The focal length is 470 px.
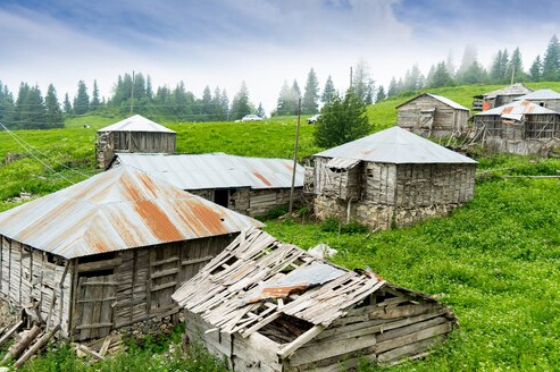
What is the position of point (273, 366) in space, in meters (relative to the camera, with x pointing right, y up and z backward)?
(-0.14, -3.72, -9.60)

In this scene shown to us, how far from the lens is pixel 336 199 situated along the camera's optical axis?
92.9 feet

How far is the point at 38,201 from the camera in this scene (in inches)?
715

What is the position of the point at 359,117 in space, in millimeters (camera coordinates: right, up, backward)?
(7024, 6067, -41791)

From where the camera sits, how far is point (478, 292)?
52.8 feet

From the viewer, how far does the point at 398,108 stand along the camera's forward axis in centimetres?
5269

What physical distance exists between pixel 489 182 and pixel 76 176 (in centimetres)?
3524

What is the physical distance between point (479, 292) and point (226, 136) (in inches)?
1791

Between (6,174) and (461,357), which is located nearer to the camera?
(461,357)

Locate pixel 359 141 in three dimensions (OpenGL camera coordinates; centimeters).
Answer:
(508, 286, -3019)

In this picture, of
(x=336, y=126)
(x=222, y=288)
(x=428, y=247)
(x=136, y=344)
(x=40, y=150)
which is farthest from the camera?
(x=40, y=150)

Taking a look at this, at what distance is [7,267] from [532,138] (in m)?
40.3

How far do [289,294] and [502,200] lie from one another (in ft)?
64.7

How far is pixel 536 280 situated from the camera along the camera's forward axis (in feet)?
53.2

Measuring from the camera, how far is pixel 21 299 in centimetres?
1621

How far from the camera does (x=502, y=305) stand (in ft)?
47.2

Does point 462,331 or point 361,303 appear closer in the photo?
point 361,303

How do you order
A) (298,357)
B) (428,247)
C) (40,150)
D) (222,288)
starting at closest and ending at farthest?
1. (298,357)
2. (222,288)
3. (428,247)
4. (40,150)

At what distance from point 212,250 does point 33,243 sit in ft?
19.5

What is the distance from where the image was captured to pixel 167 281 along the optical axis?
16.0 meters

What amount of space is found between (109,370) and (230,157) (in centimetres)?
2404

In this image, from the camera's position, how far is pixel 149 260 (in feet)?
50.6

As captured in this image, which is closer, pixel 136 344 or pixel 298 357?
pixel 298 357
